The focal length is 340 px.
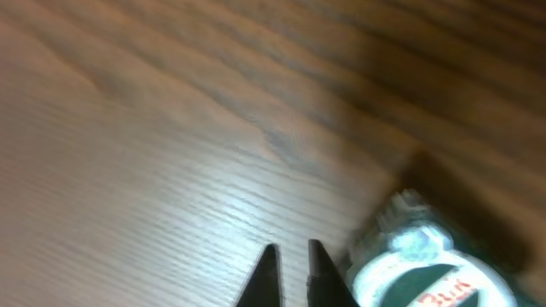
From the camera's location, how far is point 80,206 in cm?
16.5

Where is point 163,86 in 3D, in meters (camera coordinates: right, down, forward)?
(-0.047, -0.029, 0.146)

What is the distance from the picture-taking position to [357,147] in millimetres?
138

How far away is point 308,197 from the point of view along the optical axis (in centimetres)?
14.6

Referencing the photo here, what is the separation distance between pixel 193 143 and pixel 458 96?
4.35 inches

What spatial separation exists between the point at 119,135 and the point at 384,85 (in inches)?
4.59

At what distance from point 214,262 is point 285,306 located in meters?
0.04

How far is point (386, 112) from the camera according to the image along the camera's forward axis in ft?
0.44

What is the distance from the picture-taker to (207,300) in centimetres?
16.5

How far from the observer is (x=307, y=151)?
14.2 centimetres

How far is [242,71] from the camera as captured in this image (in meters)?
0.14

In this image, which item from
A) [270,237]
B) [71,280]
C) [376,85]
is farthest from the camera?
[71,280]

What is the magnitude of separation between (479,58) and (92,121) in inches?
6.46

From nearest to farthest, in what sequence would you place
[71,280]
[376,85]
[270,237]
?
1. [376,85]
2. [270,237]
3. [71,280]

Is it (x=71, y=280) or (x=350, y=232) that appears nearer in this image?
(x=350, y=232)

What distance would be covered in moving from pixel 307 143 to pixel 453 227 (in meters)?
0.07

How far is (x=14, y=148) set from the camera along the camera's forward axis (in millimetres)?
164

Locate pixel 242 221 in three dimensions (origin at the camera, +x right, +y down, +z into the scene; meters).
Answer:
(-0.013, 0.031, 0.153)

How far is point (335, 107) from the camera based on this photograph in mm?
137

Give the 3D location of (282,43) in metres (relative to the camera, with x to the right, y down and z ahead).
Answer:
(0.004, -0.044, 0.135)

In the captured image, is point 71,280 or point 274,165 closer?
point 274,165

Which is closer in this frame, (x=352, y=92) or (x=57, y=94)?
(x=352, y=92)

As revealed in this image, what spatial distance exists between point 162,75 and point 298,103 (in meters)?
0.06
